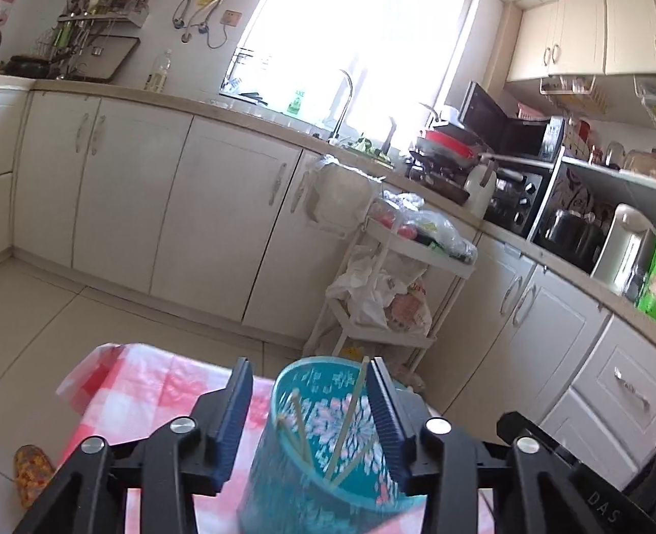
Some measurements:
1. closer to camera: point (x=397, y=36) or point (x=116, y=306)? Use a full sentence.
The nearer to the camera, of point (x=397, y=36) and point (x=116, y=306), is point (x=116, y=306).
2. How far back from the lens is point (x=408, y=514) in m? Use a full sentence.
Looking through the camera, point (x=408, y=514) is about 0.269 meters away.
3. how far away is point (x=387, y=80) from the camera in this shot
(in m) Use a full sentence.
The depth of point (x=387, y=80) is 1.470 meters.
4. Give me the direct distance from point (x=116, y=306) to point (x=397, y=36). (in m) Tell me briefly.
Straight-line distance, point (x=116, y=306) to point (x=397, y=36): 1.930 meters.
